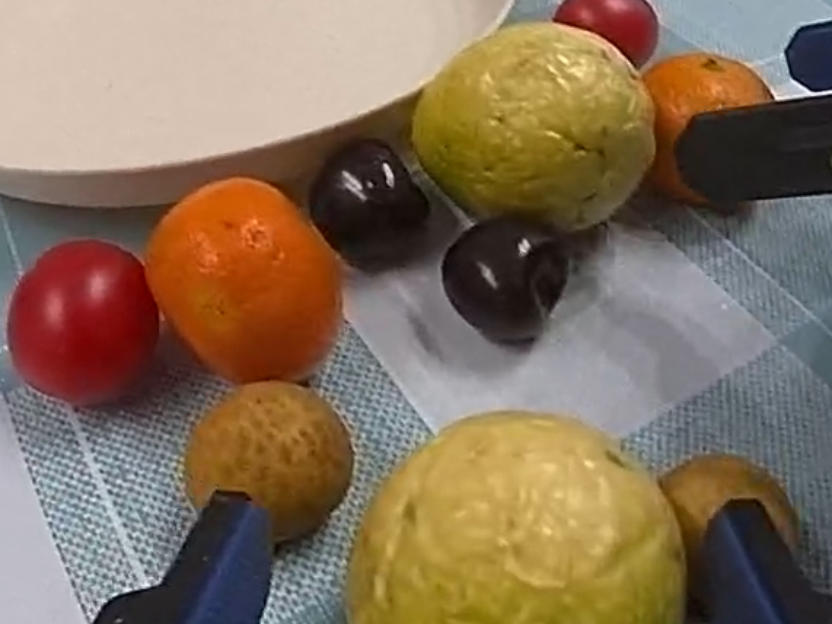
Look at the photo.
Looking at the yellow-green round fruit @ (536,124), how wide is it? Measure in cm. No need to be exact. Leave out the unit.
5
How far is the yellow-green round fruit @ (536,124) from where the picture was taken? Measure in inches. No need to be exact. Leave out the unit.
7
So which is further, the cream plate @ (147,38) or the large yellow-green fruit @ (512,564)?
cream plate
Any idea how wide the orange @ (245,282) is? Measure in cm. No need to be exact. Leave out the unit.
4
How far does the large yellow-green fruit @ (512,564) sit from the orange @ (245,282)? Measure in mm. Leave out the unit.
71
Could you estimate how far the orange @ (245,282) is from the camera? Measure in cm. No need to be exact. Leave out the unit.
15
